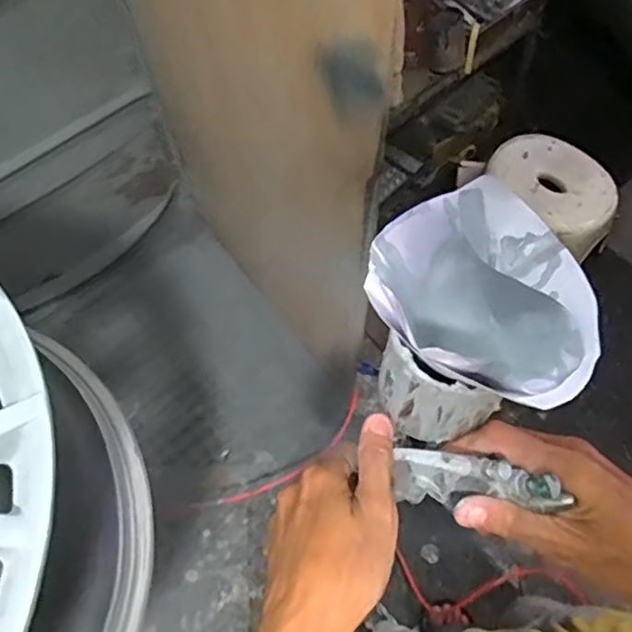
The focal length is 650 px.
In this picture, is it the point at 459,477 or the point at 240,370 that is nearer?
the point at 459,477

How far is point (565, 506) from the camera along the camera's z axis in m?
0.37

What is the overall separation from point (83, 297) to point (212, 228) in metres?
0.38

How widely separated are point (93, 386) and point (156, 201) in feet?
3.08

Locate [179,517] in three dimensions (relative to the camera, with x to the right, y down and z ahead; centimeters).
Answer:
(-28.7, 42.3, 135.7)

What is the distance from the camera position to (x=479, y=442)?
392mm

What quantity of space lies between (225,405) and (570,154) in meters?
0.95

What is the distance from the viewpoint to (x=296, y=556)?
13.31 inches

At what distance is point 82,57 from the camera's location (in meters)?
1.18

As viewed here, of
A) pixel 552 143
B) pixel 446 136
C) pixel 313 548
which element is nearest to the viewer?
pixel 313 548

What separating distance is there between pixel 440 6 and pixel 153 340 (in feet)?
3.08

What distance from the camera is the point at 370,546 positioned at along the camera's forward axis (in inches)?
13.54

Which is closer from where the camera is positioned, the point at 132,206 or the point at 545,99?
the point at 132,206

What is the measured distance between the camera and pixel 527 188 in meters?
1.43

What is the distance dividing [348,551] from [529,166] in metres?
1.29

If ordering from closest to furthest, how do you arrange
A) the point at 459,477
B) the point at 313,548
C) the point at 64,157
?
the point at 313,548 < the point at 459,477 < the point at 64,157

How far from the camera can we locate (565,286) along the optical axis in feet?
1.15

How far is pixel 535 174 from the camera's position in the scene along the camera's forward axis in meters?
1.45

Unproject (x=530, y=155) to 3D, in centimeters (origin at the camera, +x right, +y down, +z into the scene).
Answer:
(47.9, -36.0, 144.6)

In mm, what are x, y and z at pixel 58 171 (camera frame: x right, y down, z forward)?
(-523, -293, 1314)

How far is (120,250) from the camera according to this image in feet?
4.84

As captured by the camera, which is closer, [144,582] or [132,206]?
[144,582]

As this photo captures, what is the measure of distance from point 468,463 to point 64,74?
1121mm
